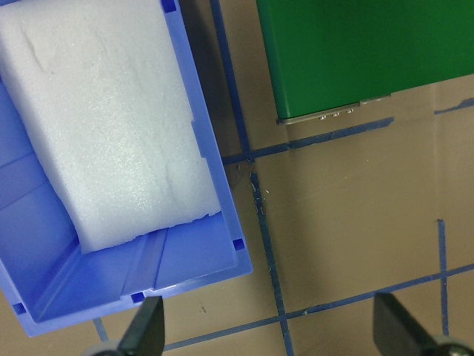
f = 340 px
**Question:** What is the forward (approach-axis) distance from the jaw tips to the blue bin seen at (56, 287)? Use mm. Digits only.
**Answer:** 160

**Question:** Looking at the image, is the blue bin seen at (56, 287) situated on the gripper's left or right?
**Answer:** left

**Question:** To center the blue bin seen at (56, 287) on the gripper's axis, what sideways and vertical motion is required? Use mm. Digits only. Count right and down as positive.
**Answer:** -186, 63

